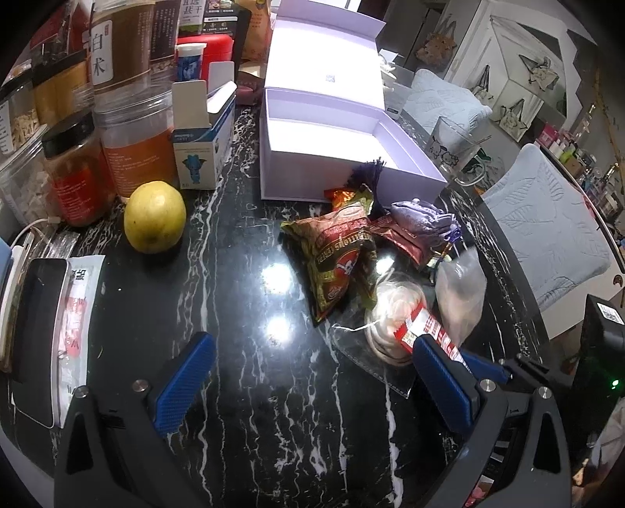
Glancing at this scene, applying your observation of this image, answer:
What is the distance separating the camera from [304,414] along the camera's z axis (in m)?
0.139

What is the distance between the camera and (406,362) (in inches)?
6.93

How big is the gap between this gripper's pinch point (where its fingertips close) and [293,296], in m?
0.060

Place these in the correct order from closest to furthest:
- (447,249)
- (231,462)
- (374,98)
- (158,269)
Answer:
(231,462) → (158,269) → (447,249) → (374,98)

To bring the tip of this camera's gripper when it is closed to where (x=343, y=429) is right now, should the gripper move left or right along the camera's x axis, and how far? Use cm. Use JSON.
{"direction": "right", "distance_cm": 2.3}

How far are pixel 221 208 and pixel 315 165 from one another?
10.1cm

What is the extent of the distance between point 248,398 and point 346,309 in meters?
0.104

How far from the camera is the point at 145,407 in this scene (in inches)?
2.05

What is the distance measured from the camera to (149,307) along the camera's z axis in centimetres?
15.0

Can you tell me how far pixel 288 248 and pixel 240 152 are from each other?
0.546 ft

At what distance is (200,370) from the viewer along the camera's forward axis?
0.091 meters

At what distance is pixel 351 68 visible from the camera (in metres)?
0.341

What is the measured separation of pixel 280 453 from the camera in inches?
4.71

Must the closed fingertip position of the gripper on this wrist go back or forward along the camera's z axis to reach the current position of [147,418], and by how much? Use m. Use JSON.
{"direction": "back", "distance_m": 0.083}

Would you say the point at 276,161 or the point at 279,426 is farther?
the point at 276,161

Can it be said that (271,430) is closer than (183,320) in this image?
Yes

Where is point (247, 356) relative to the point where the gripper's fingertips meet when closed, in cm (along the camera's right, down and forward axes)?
(-4.4, 2.9, 2.3)

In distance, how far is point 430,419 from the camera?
151 millimetres

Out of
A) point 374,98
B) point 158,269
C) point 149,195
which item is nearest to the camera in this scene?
point 149,195

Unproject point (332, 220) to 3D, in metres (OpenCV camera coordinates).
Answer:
(0.015, -0.032, 0.175)

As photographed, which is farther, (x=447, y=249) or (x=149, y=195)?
(x=447, y=249)

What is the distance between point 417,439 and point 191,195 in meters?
0.308

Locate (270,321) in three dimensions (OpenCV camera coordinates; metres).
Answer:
(-0.030, 0.042, 0.172)

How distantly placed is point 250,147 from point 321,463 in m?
0.354

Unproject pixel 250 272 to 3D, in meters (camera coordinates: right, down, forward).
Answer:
(-0.050, 0.006, 0.191)

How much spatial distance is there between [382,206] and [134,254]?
273 mm

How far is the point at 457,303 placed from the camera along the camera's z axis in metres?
0.170
